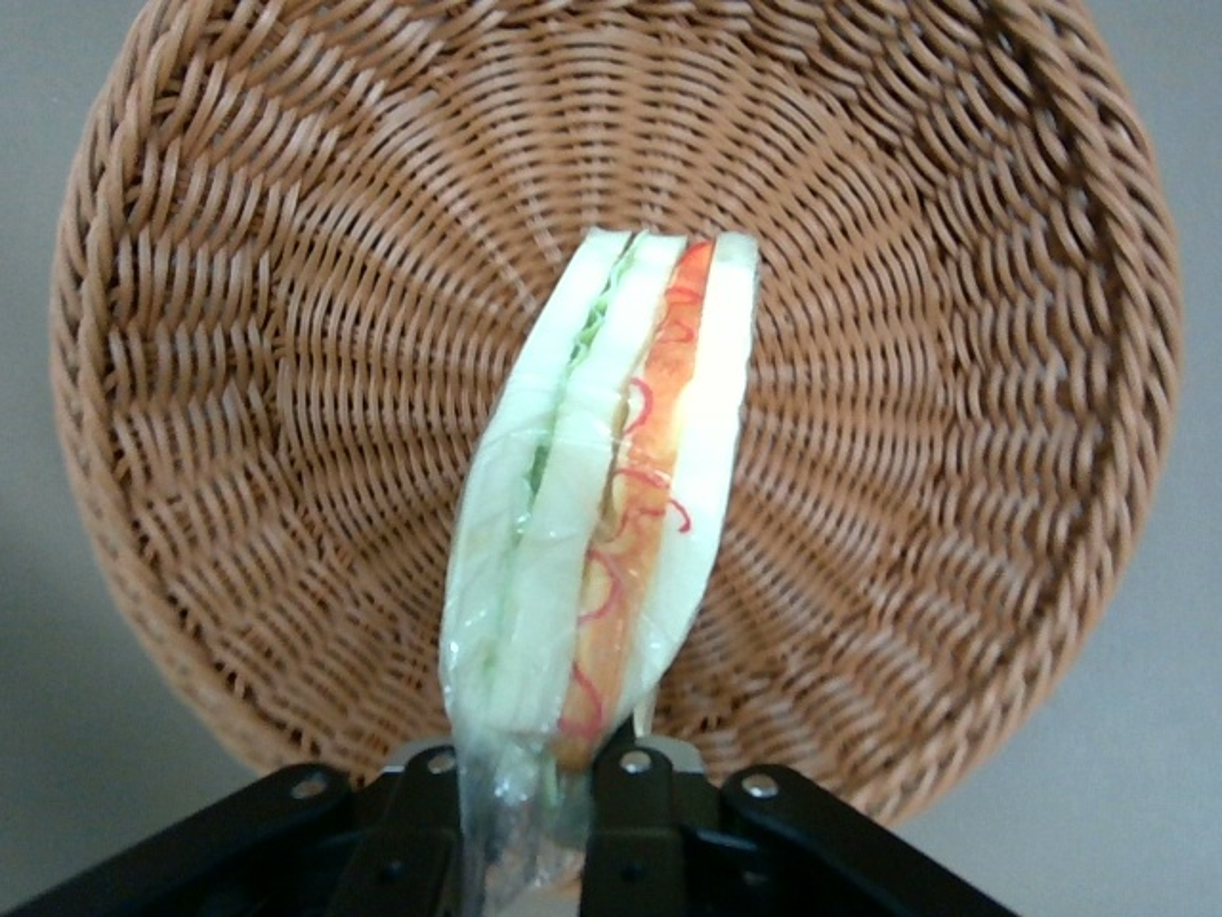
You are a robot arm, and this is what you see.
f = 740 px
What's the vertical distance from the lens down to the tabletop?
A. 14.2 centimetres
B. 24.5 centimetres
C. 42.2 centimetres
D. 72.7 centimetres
B. 24.5 centimetres
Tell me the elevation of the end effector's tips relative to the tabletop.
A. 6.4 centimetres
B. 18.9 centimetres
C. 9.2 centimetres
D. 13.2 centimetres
C. 9.2 centimetres
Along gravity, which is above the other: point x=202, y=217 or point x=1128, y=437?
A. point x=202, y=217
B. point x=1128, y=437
B. point x=1128, y=437
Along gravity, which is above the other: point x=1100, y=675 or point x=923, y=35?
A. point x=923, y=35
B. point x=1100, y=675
A. point x=923, y=35
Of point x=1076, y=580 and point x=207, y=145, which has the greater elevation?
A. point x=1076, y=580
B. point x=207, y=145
A. point x=1076, y=580
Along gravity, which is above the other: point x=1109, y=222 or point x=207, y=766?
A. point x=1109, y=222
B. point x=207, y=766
A. point x=1109, y=222
